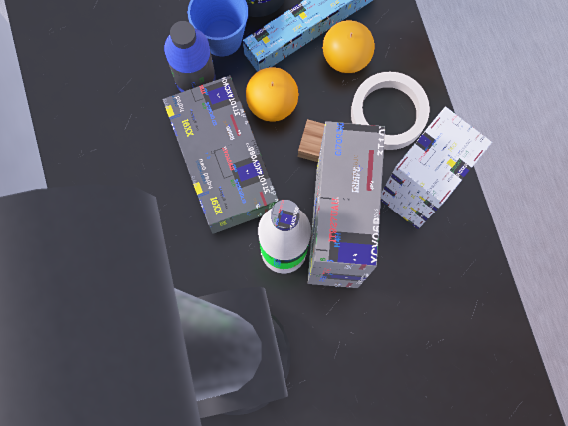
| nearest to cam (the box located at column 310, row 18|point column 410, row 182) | point column 410, row 182 |
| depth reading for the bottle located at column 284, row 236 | 82.0 cm |
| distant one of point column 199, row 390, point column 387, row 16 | point column 387, row 16 |
